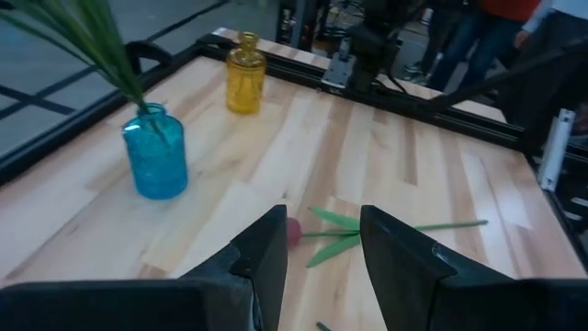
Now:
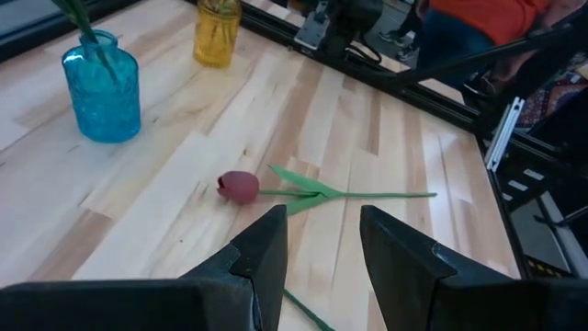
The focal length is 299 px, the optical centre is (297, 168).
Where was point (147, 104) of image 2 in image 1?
[192, 160]
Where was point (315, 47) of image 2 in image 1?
[343, 85]
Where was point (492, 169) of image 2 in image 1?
[549, 188]
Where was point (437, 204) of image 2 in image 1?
[490, 231]
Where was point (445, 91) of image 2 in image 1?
[482, 111]
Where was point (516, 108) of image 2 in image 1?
[565, 120]
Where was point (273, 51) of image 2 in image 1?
[303, 95]
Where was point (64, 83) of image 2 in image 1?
[124, 150]
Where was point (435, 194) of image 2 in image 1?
[486, 221]
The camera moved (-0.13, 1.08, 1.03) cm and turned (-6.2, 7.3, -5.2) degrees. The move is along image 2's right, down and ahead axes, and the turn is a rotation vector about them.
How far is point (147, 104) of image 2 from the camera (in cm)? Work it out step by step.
Same point in image 1: (192, 160)
Lens distortion: small
Corrected for the turn = (192, 160) rotated by (6.2, -7.3, 5.2) degrees = (148, 114)
Parallax in y = 114 - 104 = 10 px
Pixels from centre = 114 - 168 = -54 px
Depth = (focal length * move down - pixels from centre * move ahead) / parallax = (299 * 1.08 - (-54) * 1.03) / 10 = (322.92 - (-55.62)) / 10 = 378.54 / 10 = 37.9 cm
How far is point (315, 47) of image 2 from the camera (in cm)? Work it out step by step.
Same point in image 1: (343, 85)
Lens distortion: small
Corrected for the turn = (343, 85) rotated by (6.2, -7.3, 5.2) degrees = (314, 53)
Parallax in y = 53 - 47 = 6 px, too small to triangulate
Estimated depth ~ 61.4 cm
